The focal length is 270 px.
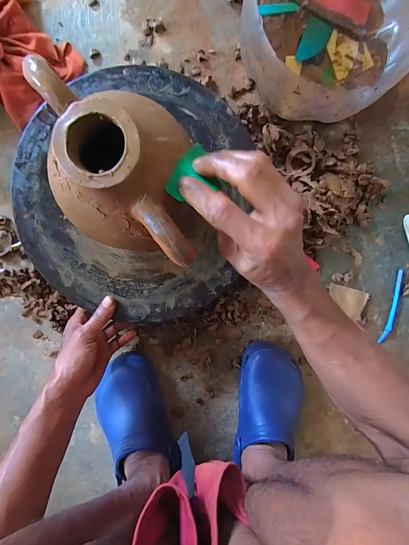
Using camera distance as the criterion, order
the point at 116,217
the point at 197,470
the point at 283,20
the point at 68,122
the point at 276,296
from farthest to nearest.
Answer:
the point at 283,20, the point at 197,470, the point at 276,296, the point at 116,217, the point at 68,122

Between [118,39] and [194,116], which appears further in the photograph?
[118,39]

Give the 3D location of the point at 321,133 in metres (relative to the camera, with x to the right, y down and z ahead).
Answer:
(0.198, -0.235, 0.463)

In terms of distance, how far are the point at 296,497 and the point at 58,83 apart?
14.04 inches

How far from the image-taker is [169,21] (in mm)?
438

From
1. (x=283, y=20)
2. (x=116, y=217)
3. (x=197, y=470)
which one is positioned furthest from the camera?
(x=283, y=20)

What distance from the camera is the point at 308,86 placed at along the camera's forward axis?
1.128ft

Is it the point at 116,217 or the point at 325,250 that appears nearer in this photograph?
the point at 116,217

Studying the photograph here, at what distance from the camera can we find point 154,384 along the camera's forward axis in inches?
18.50

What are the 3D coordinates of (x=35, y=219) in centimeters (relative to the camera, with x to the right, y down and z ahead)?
(-23.3, -7.4, 37.6)

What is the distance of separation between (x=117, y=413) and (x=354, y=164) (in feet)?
1.864

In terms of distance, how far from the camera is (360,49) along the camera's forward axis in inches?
16.94

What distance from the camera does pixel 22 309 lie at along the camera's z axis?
47.5cm

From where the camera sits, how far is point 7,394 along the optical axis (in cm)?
49.1

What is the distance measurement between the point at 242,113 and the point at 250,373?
432 millimetres

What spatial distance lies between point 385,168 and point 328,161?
121 millimetres

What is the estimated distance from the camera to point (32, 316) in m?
0.477

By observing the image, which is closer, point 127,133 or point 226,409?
point 127,133

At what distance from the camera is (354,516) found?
12.9 centimetres

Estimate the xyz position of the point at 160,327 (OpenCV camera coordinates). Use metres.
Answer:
(-0.078, 0.097, 0.485)

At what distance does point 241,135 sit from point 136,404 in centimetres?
43.4

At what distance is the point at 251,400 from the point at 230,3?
643 millimetres

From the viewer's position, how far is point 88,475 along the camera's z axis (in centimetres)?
51.2
